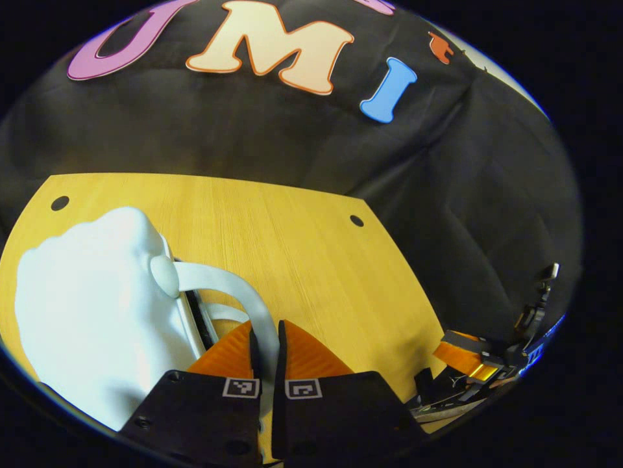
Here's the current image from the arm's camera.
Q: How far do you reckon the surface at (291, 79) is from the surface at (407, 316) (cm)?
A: 73.2 centimetres
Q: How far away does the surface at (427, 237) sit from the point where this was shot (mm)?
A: 997 millimetres
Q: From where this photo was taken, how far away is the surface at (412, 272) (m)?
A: 0.632 metres
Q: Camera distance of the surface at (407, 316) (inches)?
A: 18.5 inches
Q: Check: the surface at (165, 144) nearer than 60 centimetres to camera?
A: yep
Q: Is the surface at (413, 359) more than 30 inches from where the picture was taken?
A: nope
